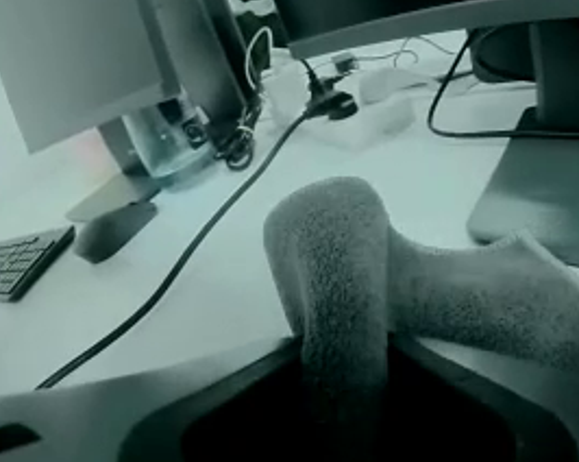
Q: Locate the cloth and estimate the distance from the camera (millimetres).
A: column 382, row 271, 104 mm
